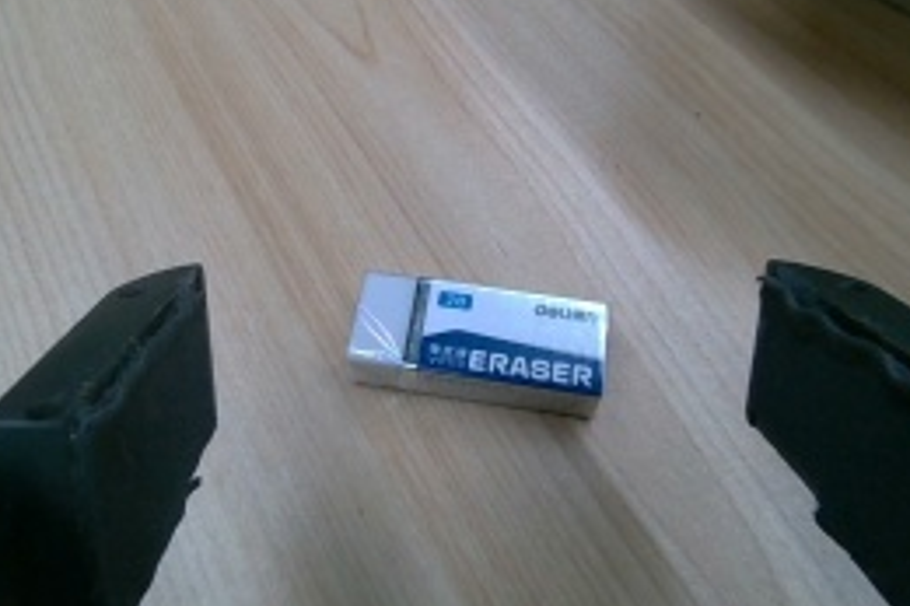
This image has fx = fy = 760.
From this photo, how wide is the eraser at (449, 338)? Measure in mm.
Around 18 millimeters across.

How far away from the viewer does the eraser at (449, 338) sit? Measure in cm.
Roughly 12.6 centimeters from the viewpoint.

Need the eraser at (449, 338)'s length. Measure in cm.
That's around 4.1 centimeters.

